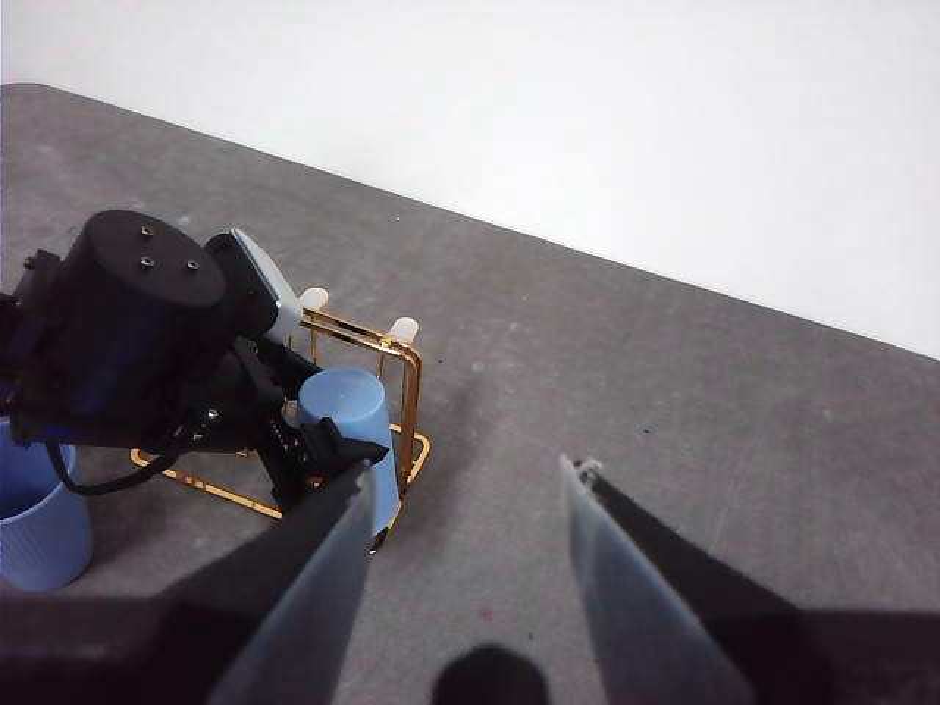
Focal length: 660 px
* **the ribbed blue plastic cup @ (x=44, y=517) horizontal offset from tool tip (millimetres):** left by 269
* **remaining gripper advance to the ribbed blue plastic cup @ (x=44, y=517) (millimetres):** 230
* **Fingers up or down in cam image for the ribbed blue plastic cup @ (x=44, y=517):** down
